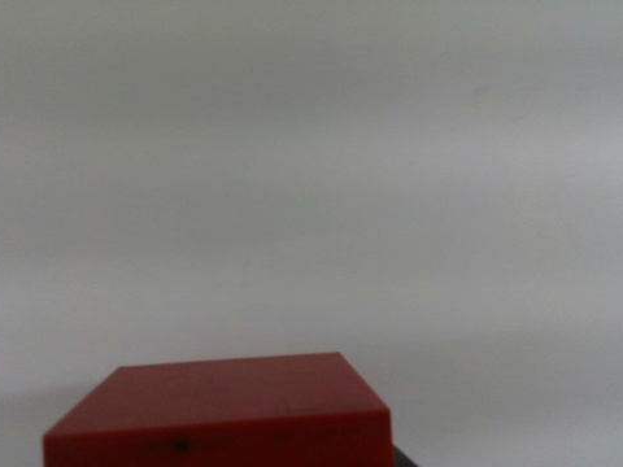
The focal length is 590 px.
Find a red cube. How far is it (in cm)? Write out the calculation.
Pixel: (287, 410)
Endpoints: (72, 409), (388, 409)
Apparent size = 388 - 72 = 316 px
Physical size ≈ 6.7 cm
Distance = focal length × physical size / apparent size = 590 × 6.7 / 316 = 12.5 cm
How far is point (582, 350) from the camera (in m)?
0.18
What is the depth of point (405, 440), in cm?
18.7
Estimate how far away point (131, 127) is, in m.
0.19
